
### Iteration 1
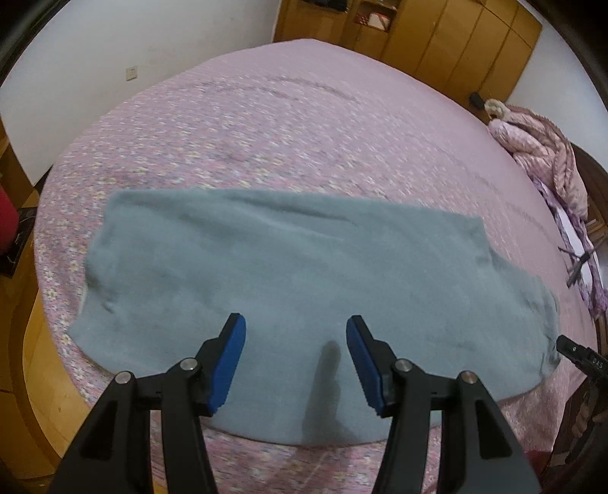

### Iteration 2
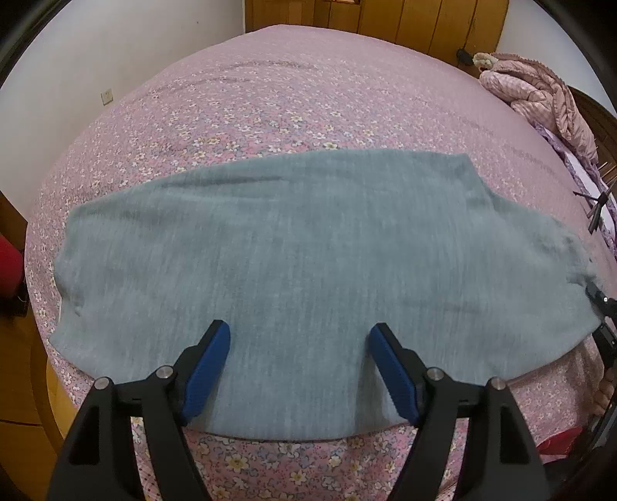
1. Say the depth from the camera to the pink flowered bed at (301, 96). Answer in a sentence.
From the lens, the pink flowered bed at (301, 96) is about 250mm away.
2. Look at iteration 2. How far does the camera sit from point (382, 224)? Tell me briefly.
The photo places point (382, 224) at a depth of 159mm.
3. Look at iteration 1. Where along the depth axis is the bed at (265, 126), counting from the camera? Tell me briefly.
The camera is separated from the bed at (265, 126) by 256mm.
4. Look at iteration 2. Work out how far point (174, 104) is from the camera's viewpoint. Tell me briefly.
Point (174, 104) appears at a camera distance of 242mm.
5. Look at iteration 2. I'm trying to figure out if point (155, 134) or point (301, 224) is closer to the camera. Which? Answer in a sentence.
Looking at point (155, 134) and point (301, 224), what sits nearer the lens is point (301, 224).
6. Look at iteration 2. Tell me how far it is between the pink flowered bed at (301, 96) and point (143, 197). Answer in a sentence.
Measured in 3D, the distance from the pink flowered bed at (301, 96) to point (143, 197) is 227mm.
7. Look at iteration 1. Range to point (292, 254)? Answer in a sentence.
The distance between the camera and point (292, 254) comes out to 173mm.
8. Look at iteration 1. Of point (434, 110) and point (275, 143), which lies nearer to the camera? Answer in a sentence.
In the comparison between point (434, 110) and point (275, 143), the closer to the camera is point (275, 143).
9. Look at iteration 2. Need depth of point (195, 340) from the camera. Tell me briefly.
In camera coordinates, point (195, 340) has a depth of 118mm.
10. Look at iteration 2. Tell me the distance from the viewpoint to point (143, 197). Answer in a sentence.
From where the picture was taken, point (143, 197) is about 156mm away.
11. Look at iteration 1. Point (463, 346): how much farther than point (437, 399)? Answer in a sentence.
Relative to the camera, point (463, 346) is deeper than point (437, 399) by 103mm.
